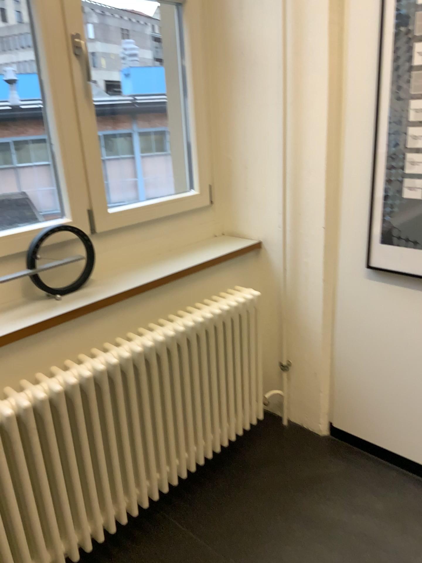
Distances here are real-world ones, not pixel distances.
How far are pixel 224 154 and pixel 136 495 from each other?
4.54 ft

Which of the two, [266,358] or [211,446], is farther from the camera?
[266,358]

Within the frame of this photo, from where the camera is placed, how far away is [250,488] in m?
1.85

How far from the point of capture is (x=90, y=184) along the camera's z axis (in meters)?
1.65

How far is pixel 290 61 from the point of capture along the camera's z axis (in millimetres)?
1696

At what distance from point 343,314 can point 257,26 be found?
1.15 metres

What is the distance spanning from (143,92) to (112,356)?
1.38m

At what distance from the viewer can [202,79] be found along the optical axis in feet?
6.45

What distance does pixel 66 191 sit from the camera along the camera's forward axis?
1.58 metres

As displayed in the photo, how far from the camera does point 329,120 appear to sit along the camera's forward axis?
169 centimetres

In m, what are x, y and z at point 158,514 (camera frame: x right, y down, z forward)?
(-0.19, 0.89, 1.75)

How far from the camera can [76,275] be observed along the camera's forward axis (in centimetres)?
165

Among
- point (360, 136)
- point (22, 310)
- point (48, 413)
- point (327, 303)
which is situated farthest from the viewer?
point (327, 303)

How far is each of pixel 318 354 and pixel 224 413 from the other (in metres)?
0.48

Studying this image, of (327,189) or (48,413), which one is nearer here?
(48,413)

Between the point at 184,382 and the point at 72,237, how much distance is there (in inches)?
25.6

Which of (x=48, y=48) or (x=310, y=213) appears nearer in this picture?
(x=48, y=48)

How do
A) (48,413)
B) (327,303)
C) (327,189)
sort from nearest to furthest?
(48,413) → (327,189) → (327,303)

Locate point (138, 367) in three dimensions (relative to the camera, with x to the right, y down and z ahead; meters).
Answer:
(-0.23, 0.30, 1.52)

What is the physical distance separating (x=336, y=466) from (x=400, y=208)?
3.55ft

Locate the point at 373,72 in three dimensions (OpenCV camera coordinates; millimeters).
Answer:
(531, -657, 1524)

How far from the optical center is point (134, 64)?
7.32 ft

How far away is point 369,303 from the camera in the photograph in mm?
1787
